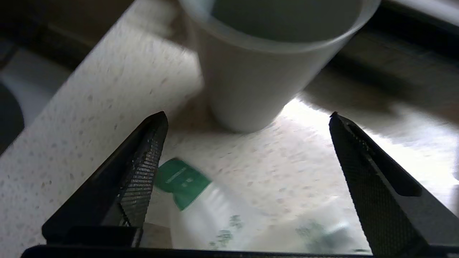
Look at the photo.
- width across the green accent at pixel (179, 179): 3 cm
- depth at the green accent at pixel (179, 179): 13 cm
